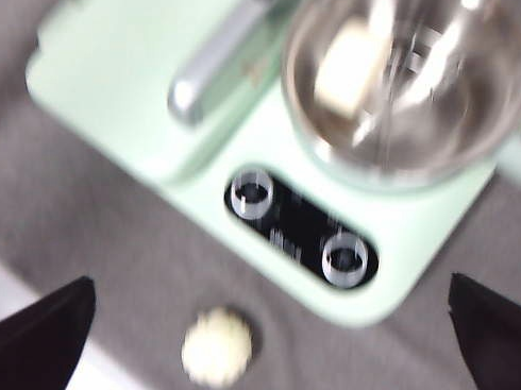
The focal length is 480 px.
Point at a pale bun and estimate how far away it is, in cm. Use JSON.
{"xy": [217, 346], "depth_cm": 39.0}
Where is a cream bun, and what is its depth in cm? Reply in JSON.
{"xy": [353, 67], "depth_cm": 31.8}
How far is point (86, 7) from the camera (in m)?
0.40
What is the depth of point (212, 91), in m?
0.35
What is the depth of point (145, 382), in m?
0.42
